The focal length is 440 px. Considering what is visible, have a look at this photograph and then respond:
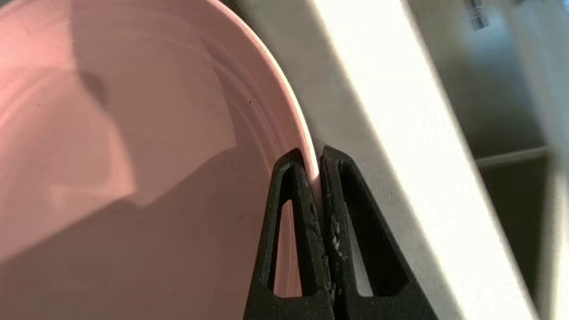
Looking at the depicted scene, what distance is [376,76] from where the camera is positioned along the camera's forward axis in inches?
10.33

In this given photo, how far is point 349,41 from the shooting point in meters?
0.249

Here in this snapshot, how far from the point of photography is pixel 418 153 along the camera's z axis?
0.274 metres

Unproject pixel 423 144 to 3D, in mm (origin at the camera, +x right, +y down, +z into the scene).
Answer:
(90, -10, 284)

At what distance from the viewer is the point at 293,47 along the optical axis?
0.250m

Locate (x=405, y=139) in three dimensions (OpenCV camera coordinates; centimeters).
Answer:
(7.4, -1.2, 26.7)

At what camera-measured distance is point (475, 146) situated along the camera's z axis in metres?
0.796

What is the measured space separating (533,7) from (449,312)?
1.948 feet

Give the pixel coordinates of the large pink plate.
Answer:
[57, 171]

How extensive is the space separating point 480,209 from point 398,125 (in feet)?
0.377

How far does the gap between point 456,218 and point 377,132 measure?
9.2 cm

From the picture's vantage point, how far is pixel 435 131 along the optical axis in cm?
30.2

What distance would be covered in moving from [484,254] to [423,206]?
9.1 centimetres

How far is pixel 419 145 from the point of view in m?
0.278

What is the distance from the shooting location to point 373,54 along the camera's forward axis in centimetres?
26.5
